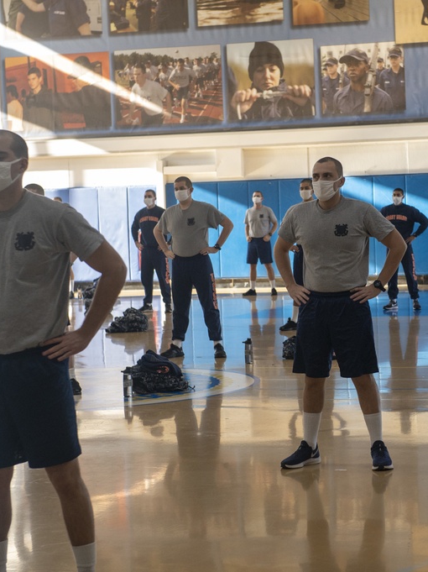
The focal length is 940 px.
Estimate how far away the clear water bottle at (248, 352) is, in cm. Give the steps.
Opposite edges: (247, 337), (249, 364)
Physical size ≈ 35.3 cm
Size in the image = √((249 - 247)² + (364 - 337)²) = 27 px
Depth = focal length · physical size / size in the image = 940 · 35.3 / 27 = 1229.0 cm
